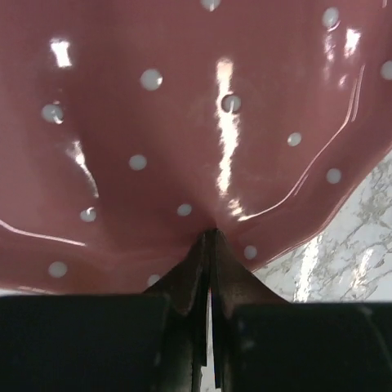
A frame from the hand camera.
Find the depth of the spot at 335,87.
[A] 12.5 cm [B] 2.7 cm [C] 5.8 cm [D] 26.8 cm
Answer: A
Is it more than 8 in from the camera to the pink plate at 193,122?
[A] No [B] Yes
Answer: A
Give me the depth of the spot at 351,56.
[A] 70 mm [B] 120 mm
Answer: B
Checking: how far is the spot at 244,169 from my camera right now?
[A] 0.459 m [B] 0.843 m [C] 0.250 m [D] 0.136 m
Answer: D
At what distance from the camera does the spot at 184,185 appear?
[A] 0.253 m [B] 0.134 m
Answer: B
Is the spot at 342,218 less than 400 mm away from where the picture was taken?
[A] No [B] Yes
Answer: B
